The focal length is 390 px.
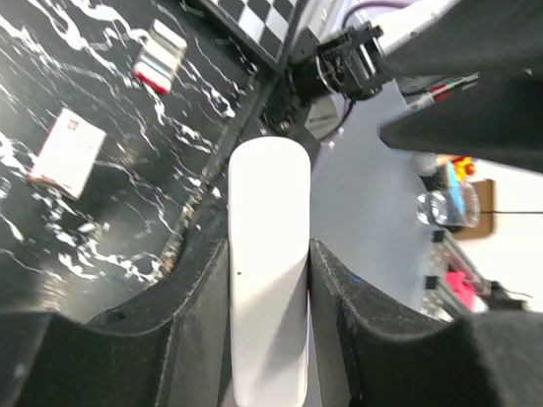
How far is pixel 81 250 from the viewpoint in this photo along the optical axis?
1.110 ft

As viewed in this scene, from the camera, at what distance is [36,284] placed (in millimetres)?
311

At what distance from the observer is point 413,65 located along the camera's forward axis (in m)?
0.141

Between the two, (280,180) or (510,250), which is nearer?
(280,180)

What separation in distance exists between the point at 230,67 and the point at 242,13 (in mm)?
71

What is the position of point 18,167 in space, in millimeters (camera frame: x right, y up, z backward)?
(-207, 30, -313)

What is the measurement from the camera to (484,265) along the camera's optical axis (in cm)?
233.7

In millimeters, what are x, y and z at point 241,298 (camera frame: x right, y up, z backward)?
(-10, -33, -134)

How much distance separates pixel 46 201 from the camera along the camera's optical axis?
32.4 centimetres

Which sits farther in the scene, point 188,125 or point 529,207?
point 529,207

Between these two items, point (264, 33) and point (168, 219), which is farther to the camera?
point (264, 33)

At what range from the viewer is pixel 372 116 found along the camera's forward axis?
27.80 inches

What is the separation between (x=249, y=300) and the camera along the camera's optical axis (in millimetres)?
134

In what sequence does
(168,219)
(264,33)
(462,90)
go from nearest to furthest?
(462,90)
(168,219)
(264,33)

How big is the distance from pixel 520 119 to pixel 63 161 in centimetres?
32.8

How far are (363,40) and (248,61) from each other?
15.1 centimetres

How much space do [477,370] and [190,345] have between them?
5.8cm

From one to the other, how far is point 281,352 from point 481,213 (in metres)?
2.744

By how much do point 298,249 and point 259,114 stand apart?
0.403 metres

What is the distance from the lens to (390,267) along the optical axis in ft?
2.254

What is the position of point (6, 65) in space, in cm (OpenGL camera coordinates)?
(-21.9, 11.4, -31.6)

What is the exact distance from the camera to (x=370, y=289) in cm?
9.2

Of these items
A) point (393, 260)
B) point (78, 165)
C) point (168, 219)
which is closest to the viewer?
point (78, 165)
